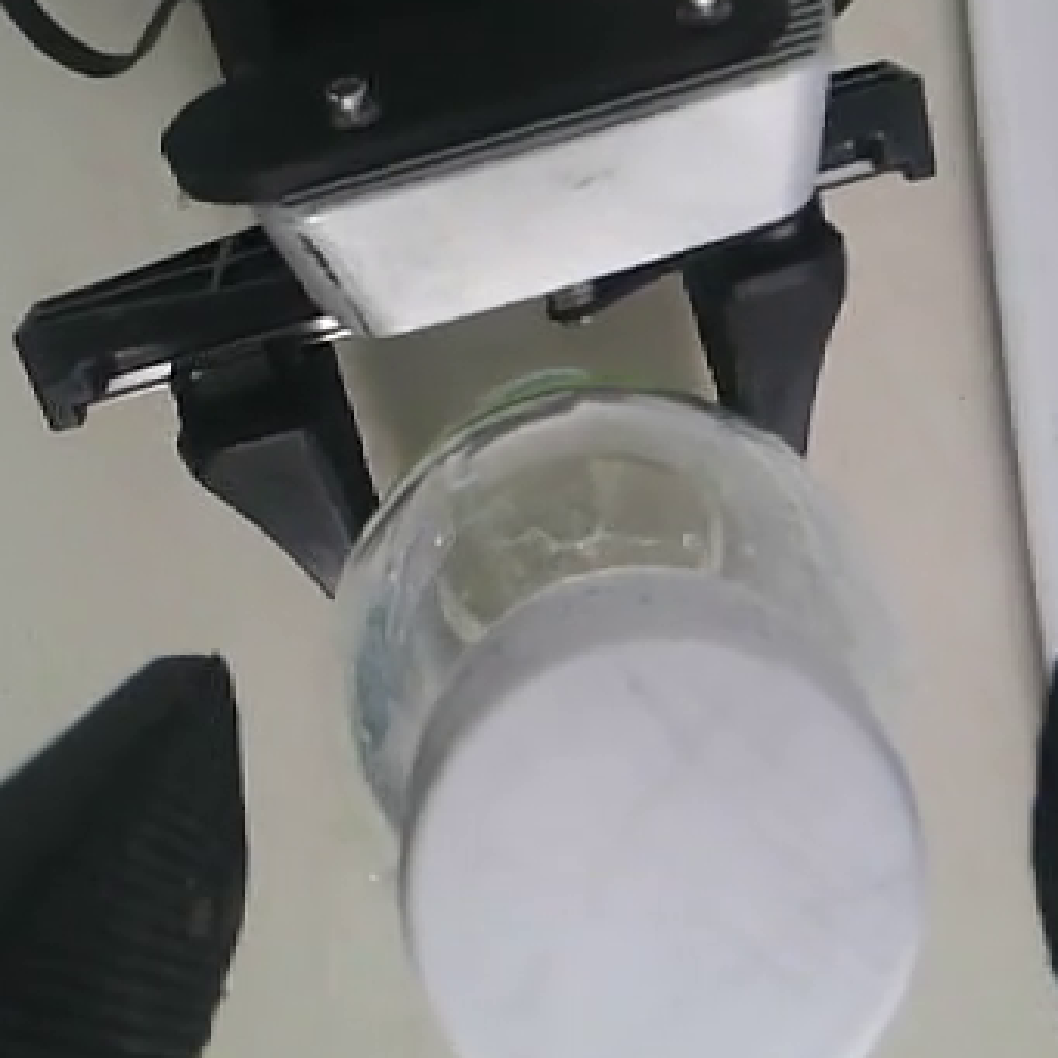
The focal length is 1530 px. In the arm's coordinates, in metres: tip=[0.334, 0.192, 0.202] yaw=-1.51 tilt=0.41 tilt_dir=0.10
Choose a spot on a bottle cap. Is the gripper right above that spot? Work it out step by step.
Bottle cap: pixel (665, 901)
Spot straight below the gripper: (649, 771)
Offset right in the picture ≈ 0.002 m
Offset up in the picture ≈ -0.007 m
Picture right, in the arm's axes = (cos(yaw), sin(yaw)) = (cos(-1.51), sin(-1.51)) = (0.061, -0.998)
Picture up, in the arm's axes = (-sin(yaw), cos(yaw)) = (0.998, 0.061)
Move = offset right · picture right + offset up · picture up = 0.002 · (0.061, -0.998) + (-0.007) · (0.998, 0.061) = (-0.007, -0.002) m
Goal = tip + move = (0.334, 0.192) + (-0.007, -0.002) = (0.327, 0.190) m
Distance to move = √((-0.007)² + (-0.002)²) = 0.007 m
Lined up (within 0.02 m)? 0.007 < 0.02, so yes
